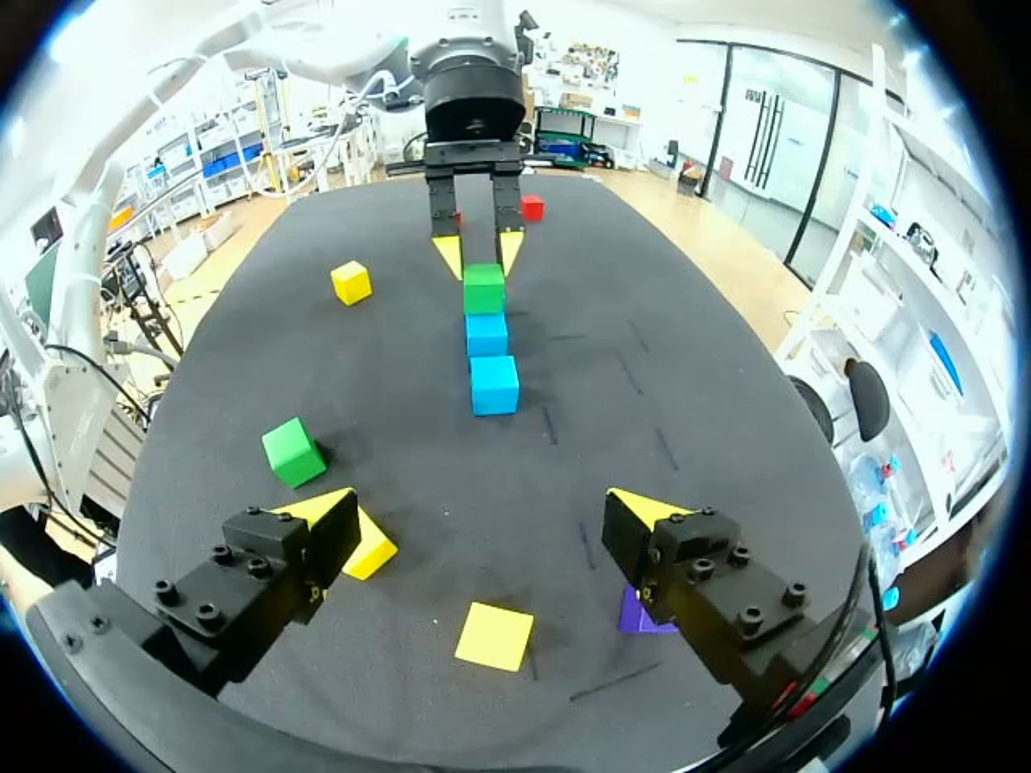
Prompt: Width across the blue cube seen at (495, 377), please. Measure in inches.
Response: That'd be about 1.2 in.

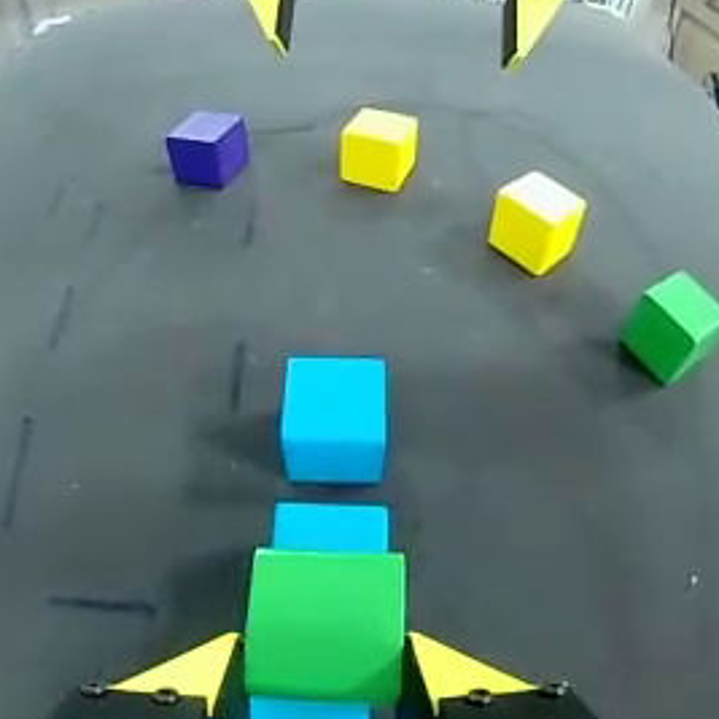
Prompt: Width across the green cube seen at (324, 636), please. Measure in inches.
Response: That'd be about 1.2 in.

